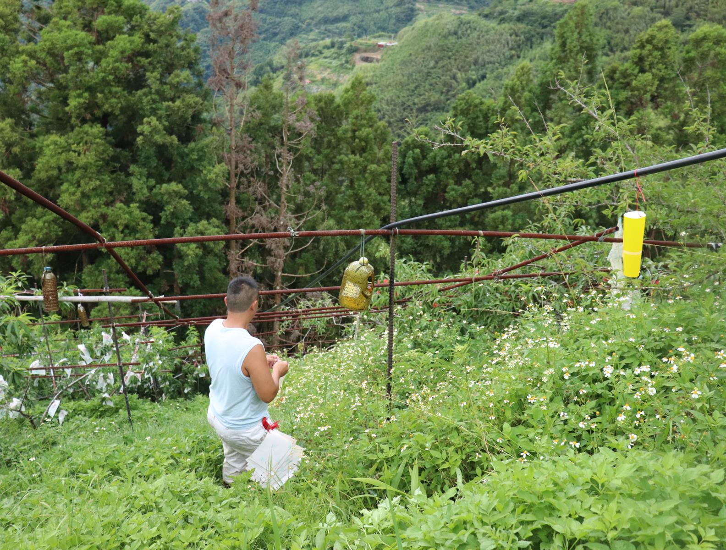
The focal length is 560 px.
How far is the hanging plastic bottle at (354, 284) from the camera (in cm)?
278.7
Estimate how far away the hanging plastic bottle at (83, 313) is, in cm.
586.3
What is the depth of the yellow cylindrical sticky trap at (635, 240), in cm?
216.4
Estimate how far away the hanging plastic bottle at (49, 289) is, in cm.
378.5
